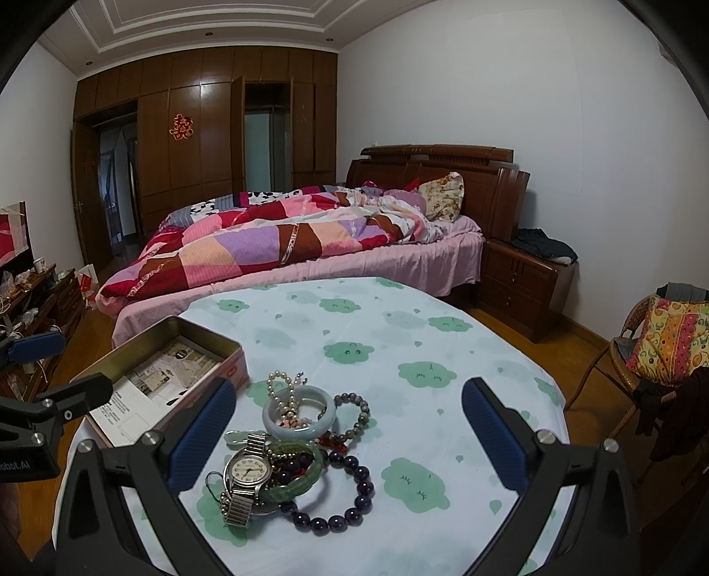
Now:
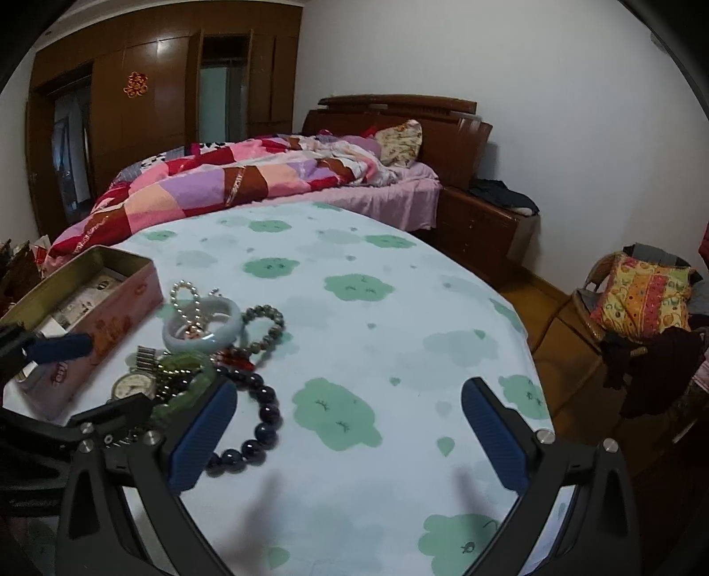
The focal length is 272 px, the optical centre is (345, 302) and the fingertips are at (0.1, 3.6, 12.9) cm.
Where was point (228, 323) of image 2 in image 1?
[325, 414]
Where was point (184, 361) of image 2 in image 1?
[290, 446]
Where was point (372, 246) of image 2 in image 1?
[434, 330]
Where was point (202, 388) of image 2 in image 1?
[315, 473]
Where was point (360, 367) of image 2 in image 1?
[432, 448]
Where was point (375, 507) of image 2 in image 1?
[445, 552]
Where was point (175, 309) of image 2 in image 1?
[272, 396]
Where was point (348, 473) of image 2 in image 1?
[426, 529]
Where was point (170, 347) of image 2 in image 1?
[273, 432]
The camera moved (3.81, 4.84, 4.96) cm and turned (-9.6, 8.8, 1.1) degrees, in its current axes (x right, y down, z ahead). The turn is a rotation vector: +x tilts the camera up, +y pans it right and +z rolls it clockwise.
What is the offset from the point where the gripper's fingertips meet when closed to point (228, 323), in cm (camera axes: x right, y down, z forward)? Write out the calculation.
In image 1: (325, 414)
Lens distortion: too large to triangulate
Depth by eye ~ 20.0 cm
Right of the camera ~ -9.2 cm
Down from the camera ~ 1.6 cm
Offset = (right, down, depth) - fingertips = (-9.2, 1.6, 20.0) - (0.1, 3.6, 12.9) = (-9.3, -2.0, 7.1) cm
Between the fingers? no
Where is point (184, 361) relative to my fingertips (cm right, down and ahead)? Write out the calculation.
In image 1: (290, 446)
Lens distortion: too large to triangulate
Depth by eye ~ 16.5 cm
Right of the camera ~ -11.4 cm
Down from the camera ~ 4.2 cm
Offset = (right, down, depth) - fingertips = (-11.4, 4.2, 16.5) - (0.1, 3.6, 12.9) = (-11.5, 0.6, 3.6) cm
Between the fingers? no
